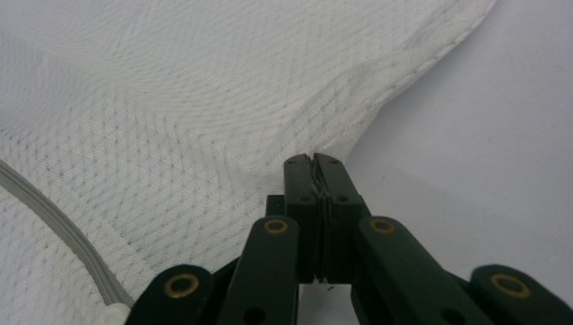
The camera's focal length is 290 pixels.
> Compare the depth of the spot at pixel (208,260) and the spot at pixel (425,48). Which is farther?
spot at pixel (425,48)
> dist the zipper near (54,224) to the spot at pixel (460,29) in inches? Leave out the unit.
8.1
> Could you work out the distance between the spot at pixel (339,145) and the spot at pixel (122,72) in inches? Leave out the unit.
5.4
> Any idea how far the spot at pixel (208,260) is from the spot at pixel (425,48) in inches? Leave out the unit.
5.1
> What's the camera depth reading for the spot at pixel (68,304) in inches? Leave out the unit.
4.2
> What's the length of the vector from the spot at pixel (68,304) to the spot at pixel (195,239) in inches? Leave out the unit.
2.1
> Could you estimate how far the zipper near (54,224) is from the camera in inches? Leave out the unit.
5.2
> If I'm looking through this camera, how far away is the spot at pixel (460,29) in inches? Leave out the unit.
5.3
